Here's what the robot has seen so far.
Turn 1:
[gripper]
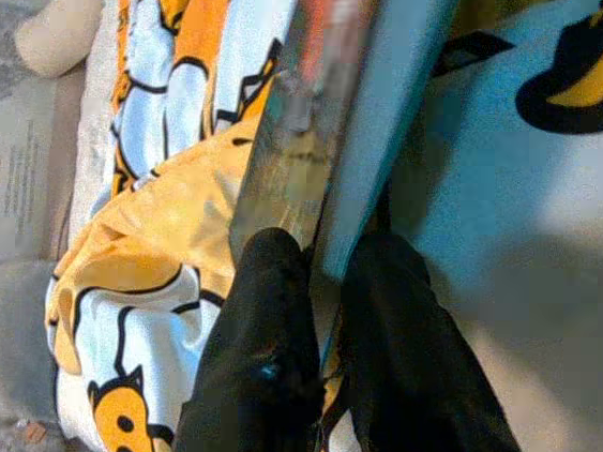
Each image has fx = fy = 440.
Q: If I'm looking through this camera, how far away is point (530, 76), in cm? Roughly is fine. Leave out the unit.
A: 10
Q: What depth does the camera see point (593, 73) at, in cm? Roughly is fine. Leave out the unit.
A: 9
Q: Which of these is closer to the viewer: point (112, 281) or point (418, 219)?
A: point (418, 219)
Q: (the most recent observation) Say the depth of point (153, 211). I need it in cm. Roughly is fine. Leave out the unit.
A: 28
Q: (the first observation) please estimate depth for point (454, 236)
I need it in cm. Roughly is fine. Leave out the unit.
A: 10
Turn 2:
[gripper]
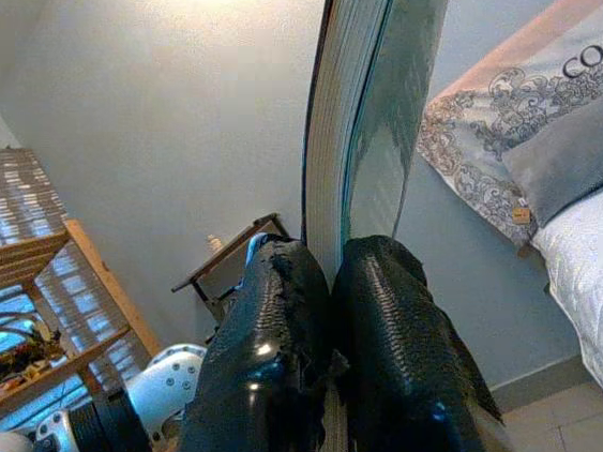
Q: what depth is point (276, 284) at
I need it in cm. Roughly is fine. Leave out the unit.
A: 7
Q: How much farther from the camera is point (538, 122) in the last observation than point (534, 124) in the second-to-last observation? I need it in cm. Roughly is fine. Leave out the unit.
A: 116
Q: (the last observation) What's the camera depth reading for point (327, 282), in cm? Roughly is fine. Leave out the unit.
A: 8
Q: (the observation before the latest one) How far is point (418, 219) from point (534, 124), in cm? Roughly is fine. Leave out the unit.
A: 3
